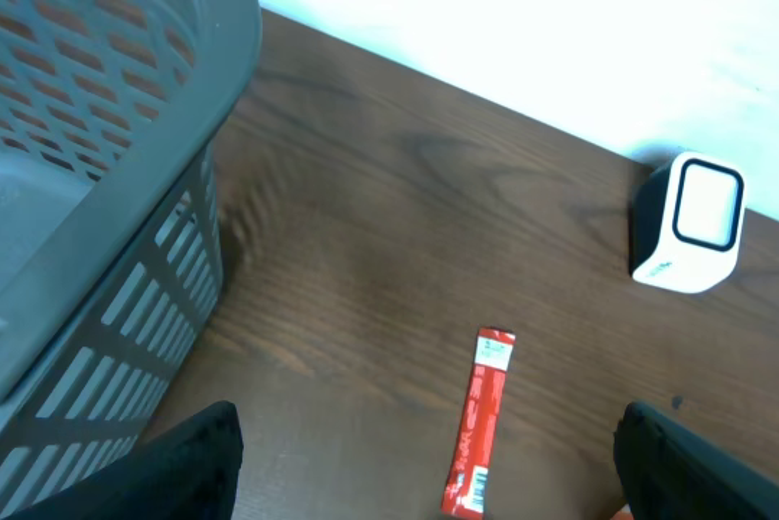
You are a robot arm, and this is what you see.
How far is the white barcode scanner seen at (688, 202) from where the fingertips are in centimetres?
Approximately 44.9 cm.
Along the viewing direction, how far away is the basket seen at (104, 80) in centimetres?
That's 24.7 cm.
am i left of the basket seen at (104, 80)
Write 1 for yes and 0 for no.
0
The basket seen at (104, 80) relative to the end effector axis, up/down, as seen from the wrist camera in centimetres?
5.0 cm up in the tool frame.
